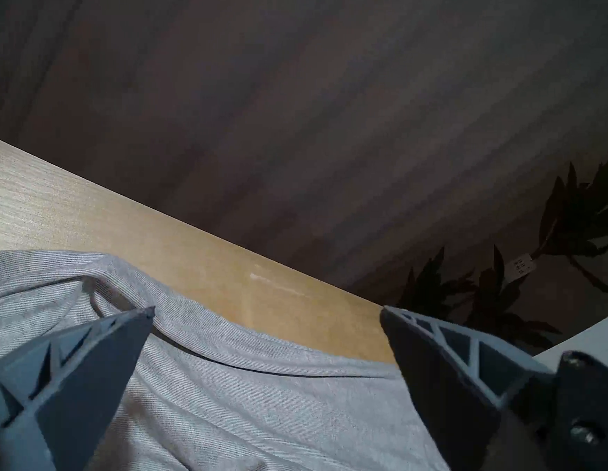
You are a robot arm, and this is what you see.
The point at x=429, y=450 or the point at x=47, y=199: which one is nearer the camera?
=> The point at x=47, y=199
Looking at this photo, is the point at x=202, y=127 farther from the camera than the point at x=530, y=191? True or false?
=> False
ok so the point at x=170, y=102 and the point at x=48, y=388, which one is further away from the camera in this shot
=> The point at x=170, y=102
